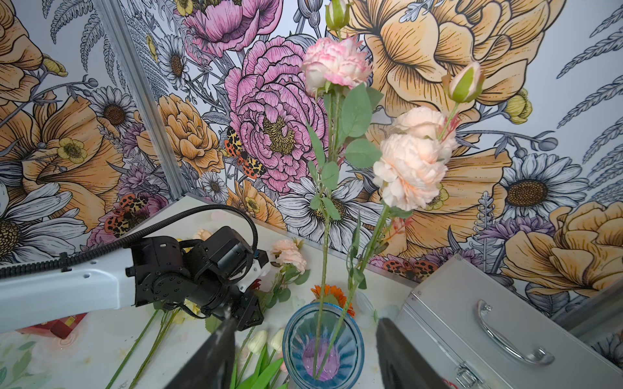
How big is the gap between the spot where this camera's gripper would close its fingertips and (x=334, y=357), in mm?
248

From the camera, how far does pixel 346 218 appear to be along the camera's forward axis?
59.3 centimetres

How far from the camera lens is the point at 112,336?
46.1cm

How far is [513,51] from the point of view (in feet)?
1.016

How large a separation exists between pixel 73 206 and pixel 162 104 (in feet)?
1.181

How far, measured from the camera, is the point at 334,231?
0.638m

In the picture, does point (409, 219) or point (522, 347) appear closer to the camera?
point (522, 347)

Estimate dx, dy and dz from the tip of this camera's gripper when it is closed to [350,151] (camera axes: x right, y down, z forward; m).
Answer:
(0.051, -0.105, 0.152)

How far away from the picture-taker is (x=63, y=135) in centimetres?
54.1

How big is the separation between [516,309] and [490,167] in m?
0.228

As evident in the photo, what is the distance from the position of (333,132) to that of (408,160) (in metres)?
0.094

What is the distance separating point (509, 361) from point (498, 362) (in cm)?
1.7

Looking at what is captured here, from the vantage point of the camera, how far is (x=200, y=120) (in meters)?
0.640

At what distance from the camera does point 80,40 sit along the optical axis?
52.5 centimetres

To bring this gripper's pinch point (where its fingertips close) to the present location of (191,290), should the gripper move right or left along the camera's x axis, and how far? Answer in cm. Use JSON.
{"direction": "left", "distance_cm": 16.9}

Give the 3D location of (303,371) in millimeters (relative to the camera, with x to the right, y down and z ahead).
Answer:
(-3, 188, 260)

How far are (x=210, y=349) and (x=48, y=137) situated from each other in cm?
75.9

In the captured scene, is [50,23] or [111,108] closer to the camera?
[50,23]

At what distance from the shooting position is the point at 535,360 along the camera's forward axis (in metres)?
0.308

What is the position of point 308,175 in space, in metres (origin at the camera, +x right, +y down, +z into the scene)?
(0.007, -0.068, 0.574)

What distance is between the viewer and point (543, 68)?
1.002ft

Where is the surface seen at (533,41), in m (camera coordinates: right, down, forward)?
(0.310, -0.206, 0.297)

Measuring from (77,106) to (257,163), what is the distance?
460mm

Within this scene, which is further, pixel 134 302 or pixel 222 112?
pixel 222 112

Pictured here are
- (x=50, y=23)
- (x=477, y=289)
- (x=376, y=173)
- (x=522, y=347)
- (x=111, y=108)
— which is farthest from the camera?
(x=111, y=108)

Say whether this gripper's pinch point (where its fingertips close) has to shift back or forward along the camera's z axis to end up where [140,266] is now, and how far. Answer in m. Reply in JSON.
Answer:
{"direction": "forward", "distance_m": 0.173}

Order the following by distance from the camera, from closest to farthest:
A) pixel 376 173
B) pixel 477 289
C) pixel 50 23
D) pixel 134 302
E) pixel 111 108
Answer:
pixel 376 173 → pixel 134 302 → pixel 477 289 → pixel 50 23 → pixel 111 108
